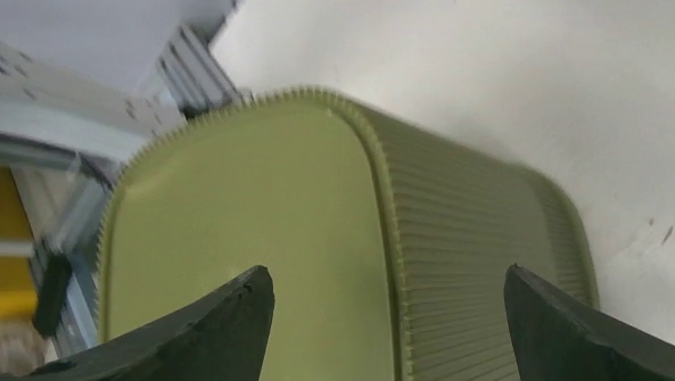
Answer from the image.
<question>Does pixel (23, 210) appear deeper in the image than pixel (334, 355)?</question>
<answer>yes</answer>
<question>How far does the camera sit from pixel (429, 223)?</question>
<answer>19.9 centimetres or so.</answer>
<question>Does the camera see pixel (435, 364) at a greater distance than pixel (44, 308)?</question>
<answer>no</answer>
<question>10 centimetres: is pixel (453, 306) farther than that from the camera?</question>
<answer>yes</answer>
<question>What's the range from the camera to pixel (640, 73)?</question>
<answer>The camera is 39.7 centimetres from pixel (640, 73).</answer>
